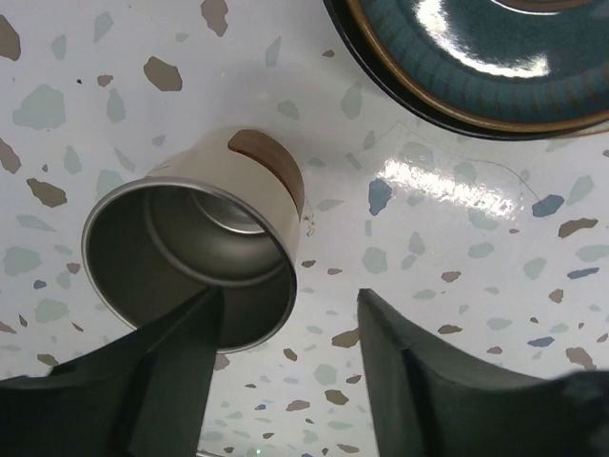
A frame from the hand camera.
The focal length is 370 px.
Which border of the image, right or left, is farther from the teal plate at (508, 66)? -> left
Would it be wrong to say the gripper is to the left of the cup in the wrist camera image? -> yes
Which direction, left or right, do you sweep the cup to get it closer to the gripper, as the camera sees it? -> right
